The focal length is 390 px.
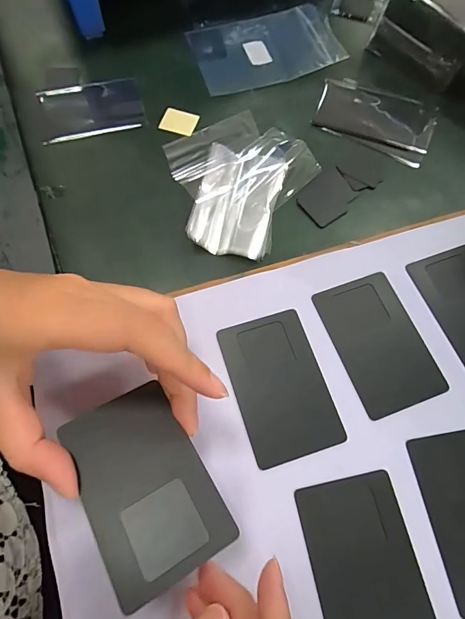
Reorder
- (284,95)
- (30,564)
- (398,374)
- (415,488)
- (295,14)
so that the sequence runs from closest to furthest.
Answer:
(415,488) < (398,374) < (30,564) < (284,95) < (295,14)

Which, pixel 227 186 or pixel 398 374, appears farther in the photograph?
pixel 227 186

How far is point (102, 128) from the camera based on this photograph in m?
0.327

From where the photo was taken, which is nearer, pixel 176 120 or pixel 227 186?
pixel 227 186

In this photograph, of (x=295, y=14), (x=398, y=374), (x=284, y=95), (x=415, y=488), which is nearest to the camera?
(x=415, y=488)

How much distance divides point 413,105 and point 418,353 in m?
0.237

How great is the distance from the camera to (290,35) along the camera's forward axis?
0.373 m

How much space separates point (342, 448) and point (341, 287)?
0.332ft

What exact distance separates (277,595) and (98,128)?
344 millimetres

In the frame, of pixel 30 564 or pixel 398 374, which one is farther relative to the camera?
pixel 30 564

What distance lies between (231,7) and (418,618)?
53.6 cm

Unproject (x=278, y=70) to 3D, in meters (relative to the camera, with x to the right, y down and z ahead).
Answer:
(0.043, -0.220, 0.356)

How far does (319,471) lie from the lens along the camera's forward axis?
214mm

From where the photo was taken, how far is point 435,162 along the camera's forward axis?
12.47 inches

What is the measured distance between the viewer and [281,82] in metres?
0.351

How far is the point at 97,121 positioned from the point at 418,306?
29.7cm

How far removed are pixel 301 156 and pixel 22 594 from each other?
39.1 centimetres

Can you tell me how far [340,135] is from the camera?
33.0 centimetres

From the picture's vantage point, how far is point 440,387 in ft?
0.763

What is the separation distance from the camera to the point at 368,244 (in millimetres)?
270

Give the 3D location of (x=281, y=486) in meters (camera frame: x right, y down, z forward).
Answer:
(0.027, 0.096, 0.211)

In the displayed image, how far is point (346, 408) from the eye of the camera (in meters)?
0.229

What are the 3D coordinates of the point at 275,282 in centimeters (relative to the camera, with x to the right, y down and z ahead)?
(2.8, -1.8, 25.5)
